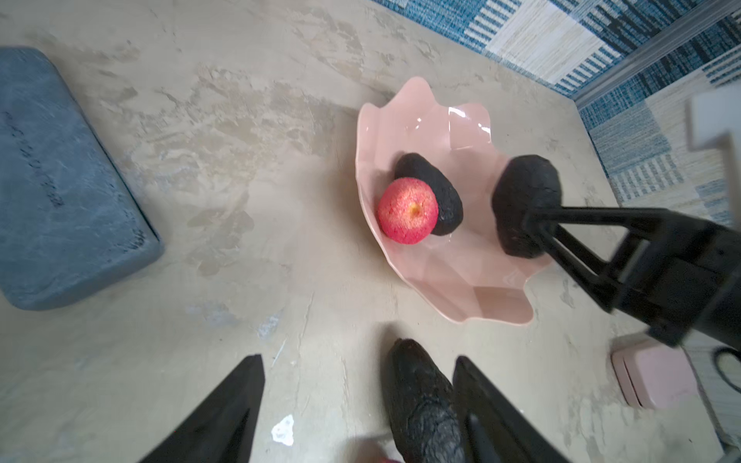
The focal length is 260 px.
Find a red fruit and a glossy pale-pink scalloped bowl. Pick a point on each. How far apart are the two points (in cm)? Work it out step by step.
Red fruit: pixel (407, 206), depth ≈ 21.7 cm
Glossy pale-pink scalloped bowl: pixel (459, 269), depth ≈ 30.0 cm
Offset in the image plane ≈ 9.9 cm
Depth offset = 30.0 − 21.7 = 8.3 cm
Straight-line distance = √(offset in the image plane² + depth offset²) = √(9.9² + 8.3²) = 12.9 cm
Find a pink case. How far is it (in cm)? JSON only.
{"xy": [654, 373], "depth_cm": 36.3}
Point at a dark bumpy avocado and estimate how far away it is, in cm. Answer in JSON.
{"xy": [528, 187], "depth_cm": 22.3}
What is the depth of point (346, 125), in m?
0.310
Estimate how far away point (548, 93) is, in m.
0.615
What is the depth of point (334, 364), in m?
0.218
